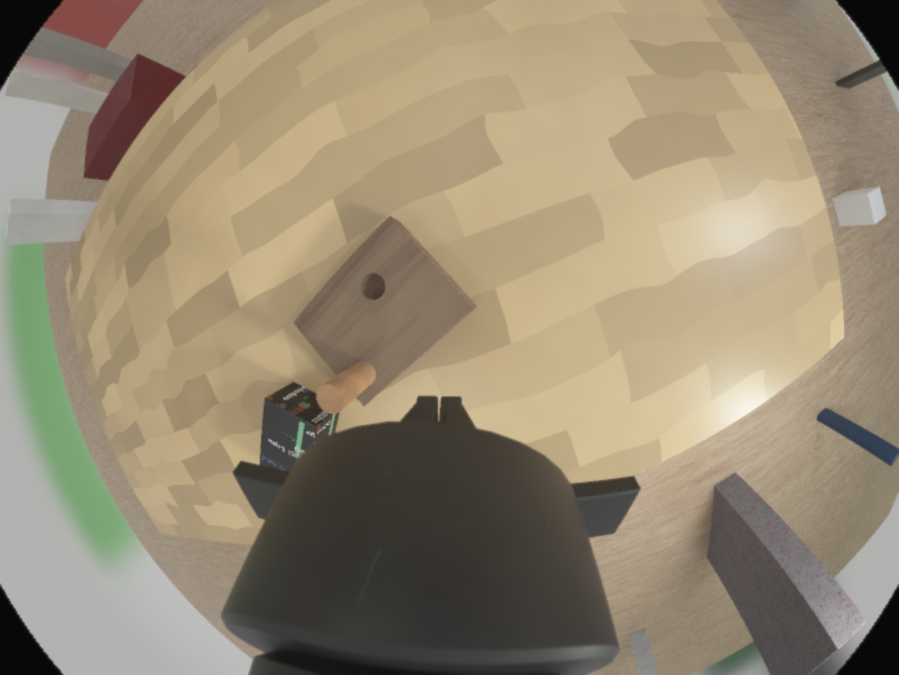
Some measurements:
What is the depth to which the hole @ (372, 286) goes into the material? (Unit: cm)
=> 1
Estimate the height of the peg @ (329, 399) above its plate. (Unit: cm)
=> 5
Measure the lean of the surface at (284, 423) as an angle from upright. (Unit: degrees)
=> 90
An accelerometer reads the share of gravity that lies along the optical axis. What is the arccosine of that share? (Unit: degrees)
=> 13
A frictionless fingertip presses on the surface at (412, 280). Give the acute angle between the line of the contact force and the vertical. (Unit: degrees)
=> 0
